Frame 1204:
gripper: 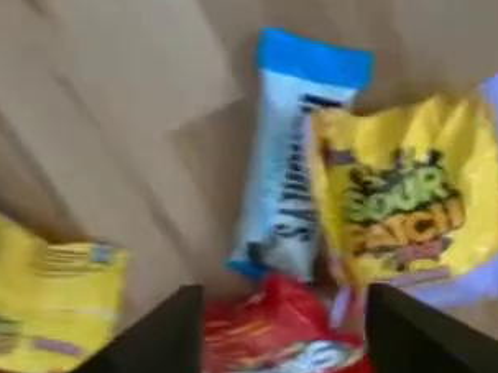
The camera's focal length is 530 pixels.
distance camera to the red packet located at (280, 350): 20 cm
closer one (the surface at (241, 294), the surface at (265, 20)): the surface at (265, 20)
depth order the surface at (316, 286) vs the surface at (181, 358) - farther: the surface at (316, 286)
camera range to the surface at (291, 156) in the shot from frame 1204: 17 cm
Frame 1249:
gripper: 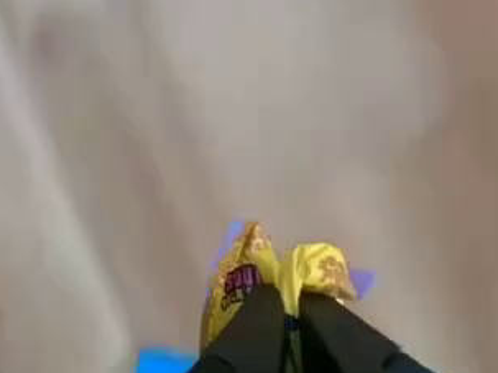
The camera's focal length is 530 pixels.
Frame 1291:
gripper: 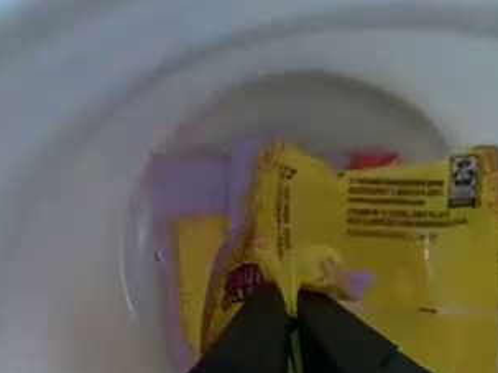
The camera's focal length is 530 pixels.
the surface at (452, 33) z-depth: 15 cm
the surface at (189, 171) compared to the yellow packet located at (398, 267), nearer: the yellow packet located at (398, 267)
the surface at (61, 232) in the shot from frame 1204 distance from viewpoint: 22 cm
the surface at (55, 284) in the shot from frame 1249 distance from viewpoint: 20 cm
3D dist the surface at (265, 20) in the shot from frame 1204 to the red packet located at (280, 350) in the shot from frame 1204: 12 cm
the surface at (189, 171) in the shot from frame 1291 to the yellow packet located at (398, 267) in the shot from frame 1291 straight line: 7 cm
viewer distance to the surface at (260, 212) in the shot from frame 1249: 18 cm
